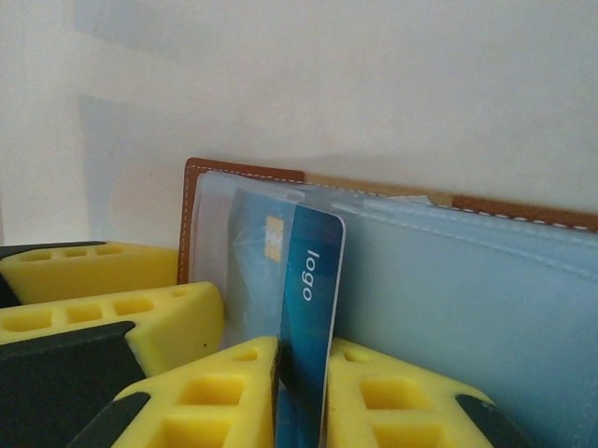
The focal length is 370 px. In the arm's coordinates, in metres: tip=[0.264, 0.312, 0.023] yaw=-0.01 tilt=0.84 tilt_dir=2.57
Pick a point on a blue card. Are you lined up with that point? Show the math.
Blue card: at (314, 260)
Spot straight below the gripper: (302, 355)
Error right in the picture ≈ 0.009 m
Error up in the picture ≈ 0.026 m
Picture right, in the arm's axes = (cos(yaw), sin(yaw)) = (cos(-0.01), sin(-0.01)) = (1.000, -0.010)
Picture up, in the arm's axes = (-sin(yaw), cos(yaw)) = (0.010, 1.000)
Move = error right × picture right + error up × picture up = 0.009 × (1.000, -0.010) + 0.026 × (0.010, 1.000) = (0.009, 0.026) m
Goal = tip + move = (0.264, 0.312) + (0.009, 0.026) = (0.273, 0.338) m
Distance to move = √(0.009² + 0.026²) = 0.028 m
Lined up (within 0.02 m)? 0.028 ≥ 0.02, so no
